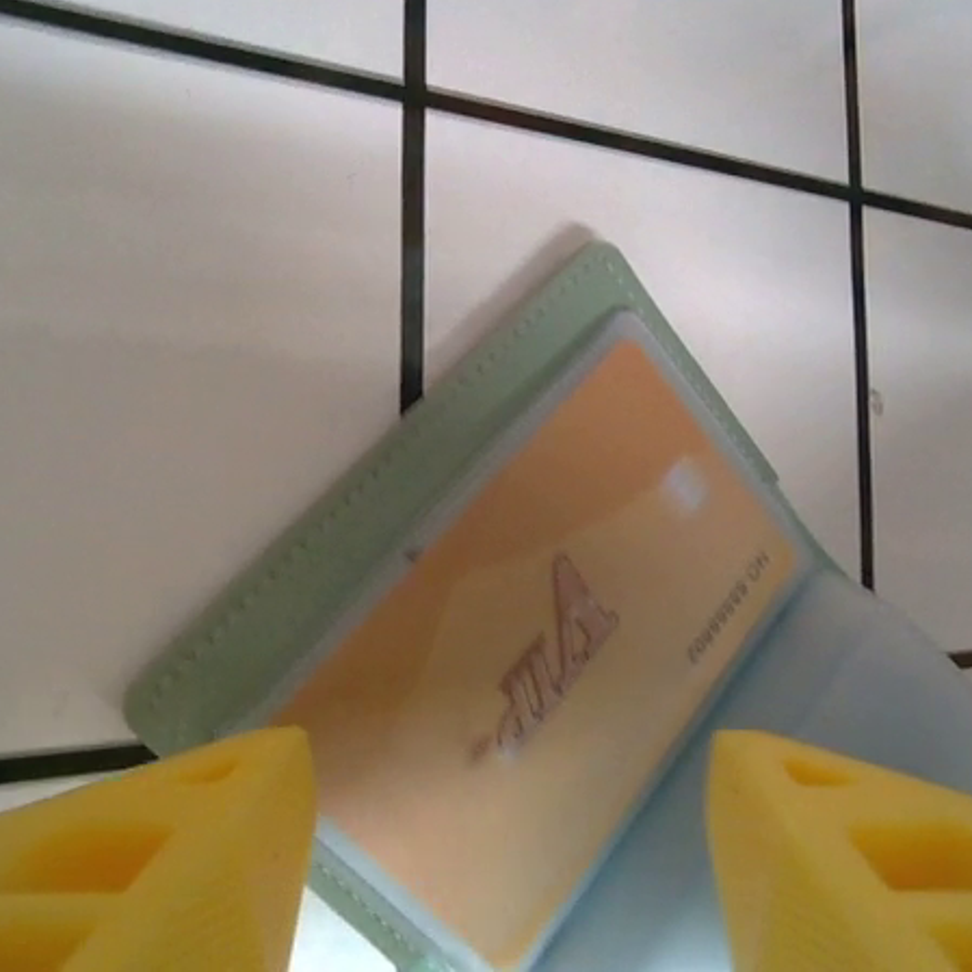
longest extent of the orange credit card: 0.092 m
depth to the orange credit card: 0.132 m
